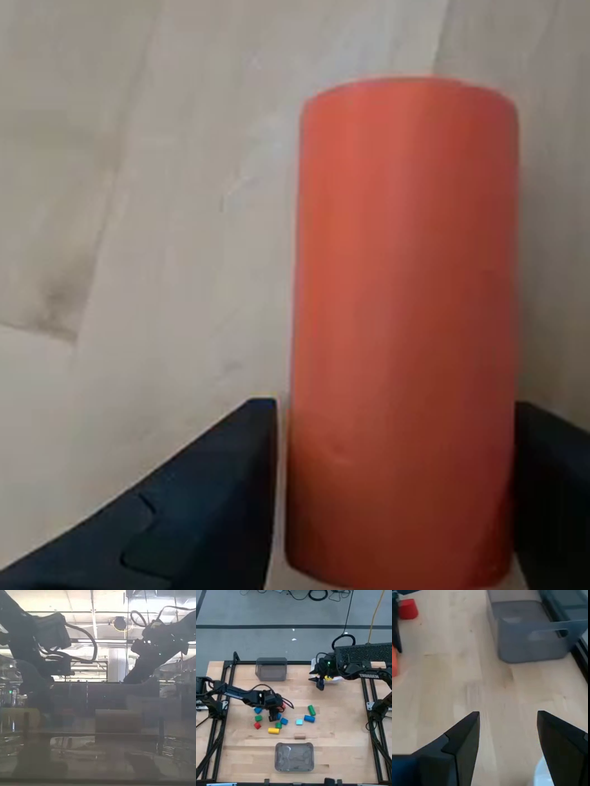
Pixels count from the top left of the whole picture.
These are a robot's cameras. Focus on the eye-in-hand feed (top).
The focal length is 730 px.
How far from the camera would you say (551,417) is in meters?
0.10

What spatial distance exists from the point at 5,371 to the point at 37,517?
0.88 inches

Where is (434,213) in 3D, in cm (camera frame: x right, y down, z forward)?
(1.6, -0.9, 8.1)

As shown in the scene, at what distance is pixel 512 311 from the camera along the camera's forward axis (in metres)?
0.09

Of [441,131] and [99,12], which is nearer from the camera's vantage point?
[441,131]

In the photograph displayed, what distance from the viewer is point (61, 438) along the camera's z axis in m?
0.11

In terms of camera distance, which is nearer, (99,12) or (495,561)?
(495,561)

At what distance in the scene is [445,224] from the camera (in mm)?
81

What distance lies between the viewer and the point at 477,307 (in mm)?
81

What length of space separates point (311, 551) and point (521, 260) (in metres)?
0.05

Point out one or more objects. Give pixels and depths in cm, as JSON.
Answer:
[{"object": "red cylinder", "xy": [401, 264], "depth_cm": 8.1}]

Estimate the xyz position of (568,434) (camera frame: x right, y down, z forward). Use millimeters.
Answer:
(35, 18, 90)

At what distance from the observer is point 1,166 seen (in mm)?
114

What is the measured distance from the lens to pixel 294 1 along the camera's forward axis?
108 millimetres

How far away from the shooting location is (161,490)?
0.249ft
